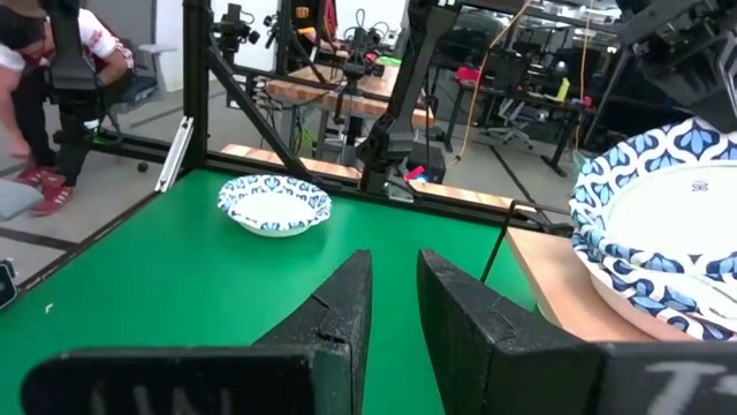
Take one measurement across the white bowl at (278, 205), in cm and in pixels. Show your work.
True size ≈ 19.6 cm
Edges: (218, 206), (331, 206)
Size in pixels = 331 - 218 = 113 px
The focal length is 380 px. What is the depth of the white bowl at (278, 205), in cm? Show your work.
Distance = focal length × true size / size in pixels = 380 × 19.6 / 113 = 65.9 cm
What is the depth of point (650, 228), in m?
0.388
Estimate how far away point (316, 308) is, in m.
0.071
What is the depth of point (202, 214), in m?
0.674
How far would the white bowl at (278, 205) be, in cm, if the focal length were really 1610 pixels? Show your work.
Distance = focal length × true size / size in pixels = 1610 × 19.6 / 113 = 279.3 cm
